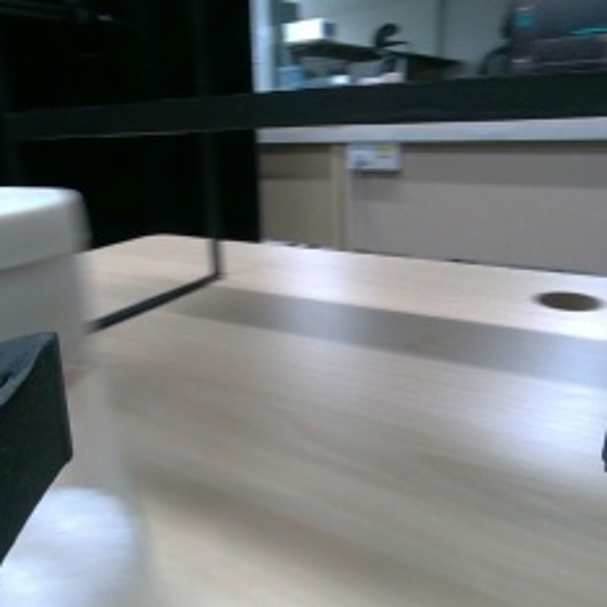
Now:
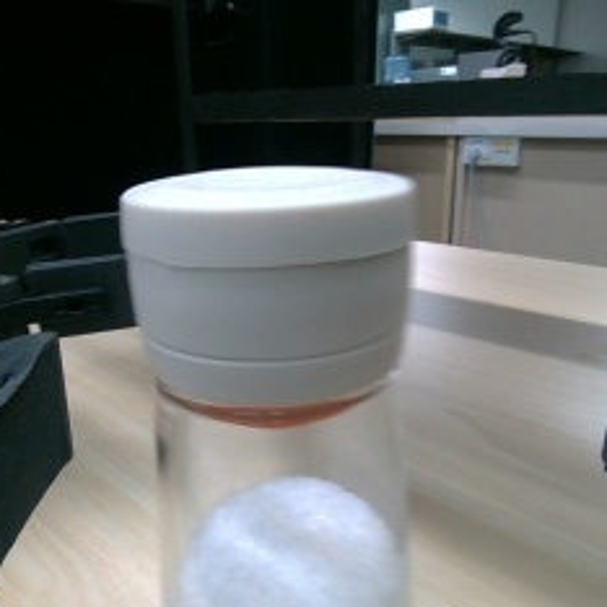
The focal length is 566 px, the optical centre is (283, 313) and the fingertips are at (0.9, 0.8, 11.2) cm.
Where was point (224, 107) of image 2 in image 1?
[38, 124]
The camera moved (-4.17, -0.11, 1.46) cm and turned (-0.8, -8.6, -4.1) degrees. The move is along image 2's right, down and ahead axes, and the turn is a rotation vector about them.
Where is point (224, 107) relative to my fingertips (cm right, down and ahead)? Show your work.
Match in image 1: (38, 124)
Lens distortion: small
Without the rotation = (38, 124) rotated by (0.8, 8.6, 4.1) degrees = (146, 111)
Shift in x = 146 - 224 = -78 px
Pixels from centre = 146 - 283 = -137 px
Depth = (focal length · move right - pixels from centre · move ahead) / shift = (566 · (-4.17) - (-137) · 1.46) / (-78) = (-2360.22 - (-200.02)) / (-78) = -2160.2 / (-78) = 27.7 cm
Right of the camera = (x - centre x) · depth / focal length = (224 - 283) · 27.7 / 566 = -2.9 cm
Down from the camera = (y - centre y) · depth / focal length = (107 - 313) · 27.7 / 566 = -10.1 cm
Offset = (right, down, depth) - fingertips = (-2.9, -10.1, 27.7) - (0.9, 0.8, 11.2) = (-3.8, -10.9, 16.5) cm
Between the fingers? no
